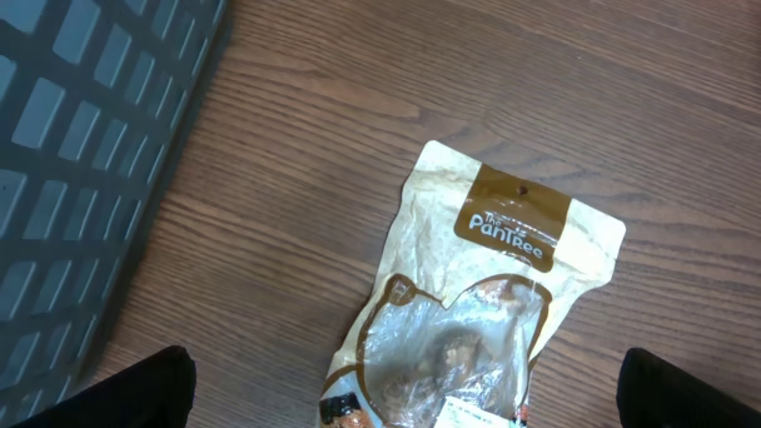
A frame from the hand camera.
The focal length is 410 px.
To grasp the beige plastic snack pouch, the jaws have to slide right.
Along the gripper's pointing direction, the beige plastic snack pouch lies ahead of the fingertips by 6.5 inches.
